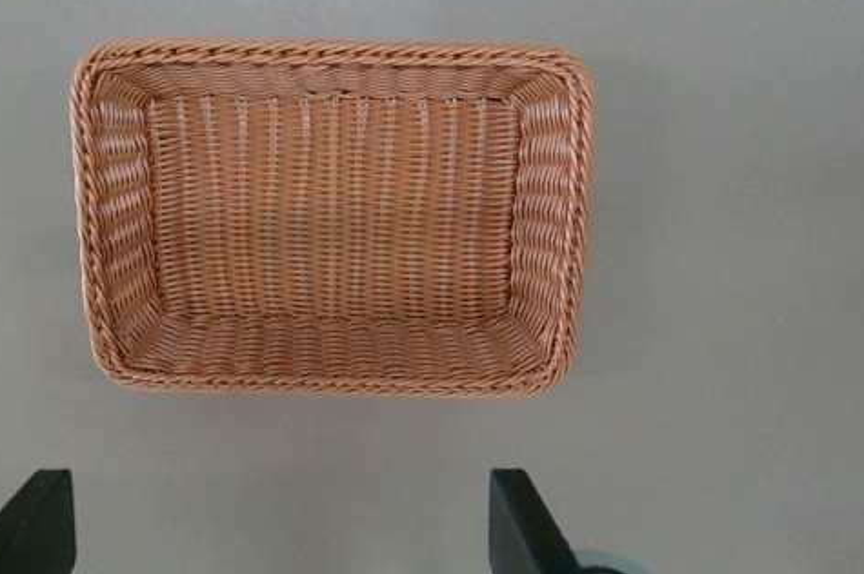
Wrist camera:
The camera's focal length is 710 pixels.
In the gripper's frame of reference, is the brown basket at [315, 215] up or down from the jaws' axis, and how much? Reply in plain English.
Roughly 0.032 m up.

What's the along-axis gap between the gripper tips and the brown basket at [315, 215]? Reply in plain English.
Still 0.374 m.

